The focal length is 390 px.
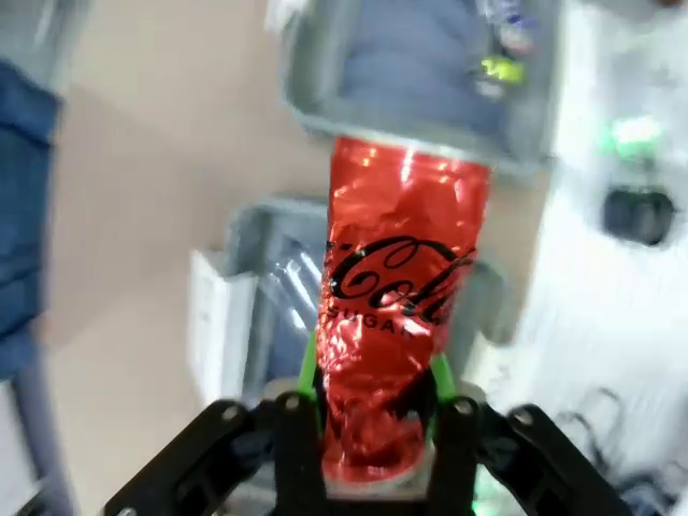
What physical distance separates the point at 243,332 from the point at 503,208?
271mm

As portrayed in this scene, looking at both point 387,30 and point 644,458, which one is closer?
point 387,30

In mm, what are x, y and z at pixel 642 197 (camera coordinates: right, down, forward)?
(349, -97, 369)

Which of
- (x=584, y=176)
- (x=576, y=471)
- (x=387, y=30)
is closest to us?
(x=576, y=471)

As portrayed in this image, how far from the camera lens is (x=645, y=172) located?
0.394 m

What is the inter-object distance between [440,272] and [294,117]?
0.271m

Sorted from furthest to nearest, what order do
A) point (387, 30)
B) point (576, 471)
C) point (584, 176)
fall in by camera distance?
point (584, 176) → point (387, 30) → point (576, 471)

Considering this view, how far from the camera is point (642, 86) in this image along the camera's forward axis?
0.338 m

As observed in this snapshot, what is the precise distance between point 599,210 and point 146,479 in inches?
21.94

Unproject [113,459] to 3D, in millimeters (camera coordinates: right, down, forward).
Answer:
(-316, 240, 408)

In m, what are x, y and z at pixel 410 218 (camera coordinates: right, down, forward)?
(0.016, -0.016, 0.106)

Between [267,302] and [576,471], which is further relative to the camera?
[267,302]

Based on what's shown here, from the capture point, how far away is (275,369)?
1.155 feet

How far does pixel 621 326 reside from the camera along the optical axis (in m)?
0.520

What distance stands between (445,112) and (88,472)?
631 millimetres

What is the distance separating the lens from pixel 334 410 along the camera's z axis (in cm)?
12.4

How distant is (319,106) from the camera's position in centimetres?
32.9

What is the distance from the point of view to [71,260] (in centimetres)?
35.6

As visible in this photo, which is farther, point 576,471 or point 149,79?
point 149,79

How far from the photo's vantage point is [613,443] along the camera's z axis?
1.750ft

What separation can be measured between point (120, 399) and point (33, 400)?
1616 millimetres

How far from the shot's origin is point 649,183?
1.310 feet

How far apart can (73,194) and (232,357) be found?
0.847 feet
